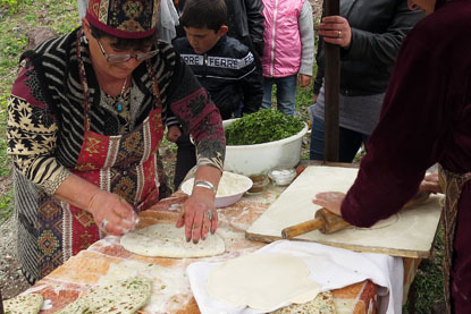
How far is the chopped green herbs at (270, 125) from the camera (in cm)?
291.6
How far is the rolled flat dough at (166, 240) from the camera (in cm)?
218.4
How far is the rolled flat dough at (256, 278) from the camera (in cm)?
191.2
